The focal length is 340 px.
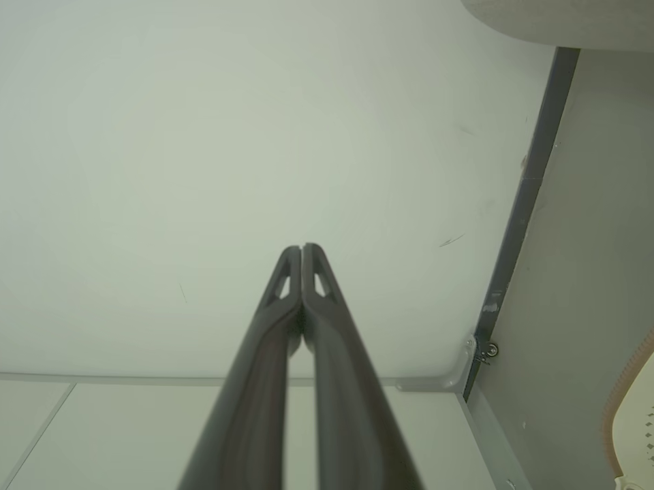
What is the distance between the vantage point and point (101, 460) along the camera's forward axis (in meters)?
0.784

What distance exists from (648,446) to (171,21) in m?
0.969

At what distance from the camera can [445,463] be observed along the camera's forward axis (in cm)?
87.1

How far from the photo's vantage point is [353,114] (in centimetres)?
71.8

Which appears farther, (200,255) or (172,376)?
(172,376)

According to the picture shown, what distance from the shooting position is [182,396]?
0.986m

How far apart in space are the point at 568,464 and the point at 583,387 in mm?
185

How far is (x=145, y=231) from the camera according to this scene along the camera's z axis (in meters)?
0.792

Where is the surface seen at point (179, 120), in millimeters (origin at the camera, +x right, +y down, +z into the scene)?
(-304, -259, 681)

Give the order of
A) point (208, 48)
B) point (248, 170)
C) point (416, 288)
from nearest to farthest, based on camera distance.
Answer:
point (208, 48) < point (248, 170) < point (416, 288)

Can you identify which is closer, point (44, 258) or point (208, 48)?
point (208, 48)

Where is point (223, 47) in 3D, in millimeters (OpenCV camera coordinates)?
(-192, -368, 631)

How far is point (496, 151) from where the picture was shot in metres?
0.785

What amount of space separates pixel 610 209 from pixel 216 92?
760mm

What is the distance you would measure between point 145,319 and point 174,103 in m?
0.612

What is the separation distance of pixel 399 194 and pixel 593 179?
13.96 inches

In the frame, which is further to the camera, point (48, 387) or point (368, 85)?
point (48, 387)

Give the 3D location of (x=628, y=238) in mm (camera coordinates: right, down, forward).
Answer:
(509, -10, 617)

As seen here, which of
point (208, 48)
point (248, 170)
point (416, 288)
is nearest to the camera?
point (208, 48)

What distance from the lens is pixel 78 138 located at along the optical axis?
0.669 meters

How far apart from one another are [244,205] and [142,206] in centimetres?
24.3

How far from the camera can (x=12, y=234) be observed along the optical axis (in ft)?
2.485

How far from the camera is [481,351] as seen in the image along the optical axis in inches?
39.65
